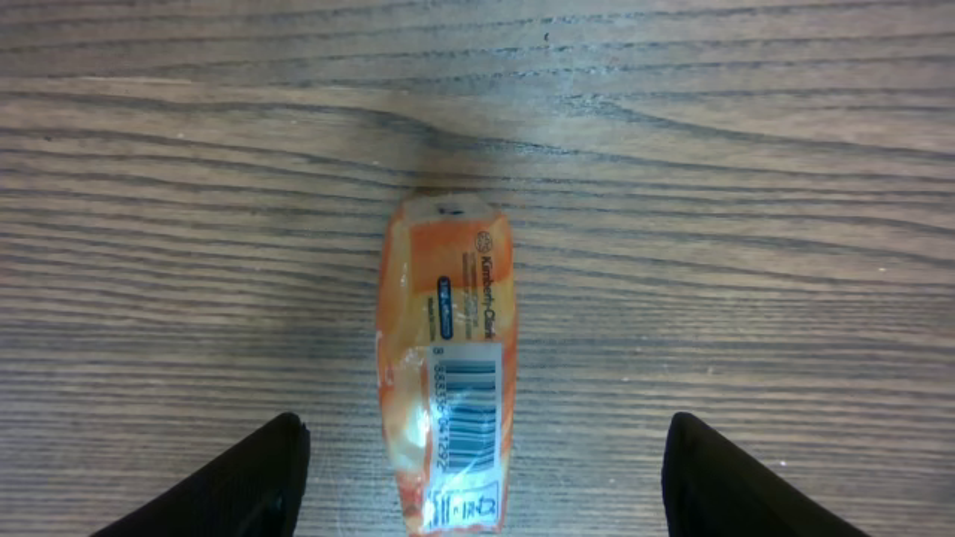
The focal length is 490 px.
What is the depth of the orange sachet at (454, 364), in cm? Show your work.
Physical size ≈ 3.0 cm
Endpoints: (378, 364), (515, 364)
Size in pixels = 515 − 378 = 137 px
Depth = focal length × physical size / size in pixels = 490 × 3.0 / 137 = 10.7 cm
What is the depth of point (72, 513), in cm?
16.2
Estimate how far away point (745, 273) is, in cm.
15.3
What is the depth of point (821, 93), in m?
0.143
